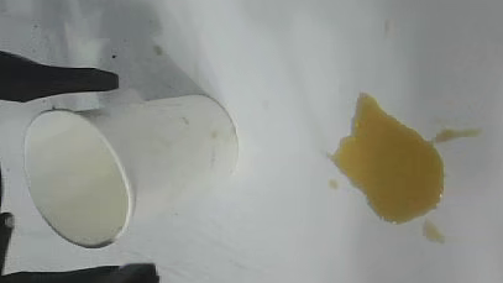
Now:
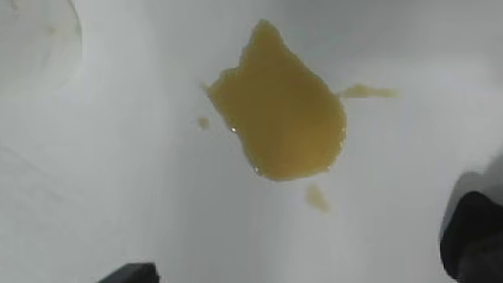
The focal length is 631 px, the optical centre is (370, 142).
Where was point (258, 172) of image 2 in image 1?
[382, 218]
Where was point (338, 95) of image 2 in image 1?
[431, 142]
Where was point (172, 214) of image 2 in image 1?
[323, 264]
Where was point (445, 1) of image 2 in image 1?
[501, 47]
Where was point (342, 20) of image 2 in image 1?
[423, 80]
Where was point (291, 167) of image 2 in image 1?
[406, 209]
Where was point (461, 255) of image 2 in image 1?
out of view
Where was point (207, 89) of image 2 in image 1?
[331, 157]
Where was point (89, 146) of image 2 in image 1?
[254, 219]
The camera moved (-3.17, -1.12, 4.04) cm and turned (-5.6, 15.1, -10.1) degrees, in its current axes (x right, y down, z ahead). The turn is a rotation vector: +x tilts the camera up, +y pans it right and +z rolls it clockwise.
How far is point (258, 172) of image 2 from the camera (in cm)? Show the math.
Match in image 1: (382, 218)
Lens distortion: small
Without the rotation = (382, 218) rotated by (5.6, -15.1, 10.1) degrees = (205, 143)
Shift in x = 205 - 258 = -53 px
Pixels from centre = 205 - 370 = -165 px
Depth = (focal length * move right - pixels from centre * move ahead) / shift = (631 * (-3.17) - (-165) * 4.04) / (-53) = (-2000.27 - (-666.6)) / (-53) = -1333.67 / (-53) = 25.2 cm
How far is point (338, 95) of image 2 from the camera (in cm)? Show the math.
Match in image 1: (431, 142)
Lens distortion: small
Without the rotation = (431, 142) rotated by (5.6, -15.1, 10.1) degrees = (269, 76)
Shift in x = 269 - 338 = -69 px
Pixels from centre = 269 - 370 = -101 px
Depth = (focal length * move right - pixels from centre * move ahead) / shift = (631 * (-3.17) - (-101) * 4.04) / (-69) = (-2000.27 - (-408.04)) / (-69) = -1592.23 / (-69) = 23.1 cm
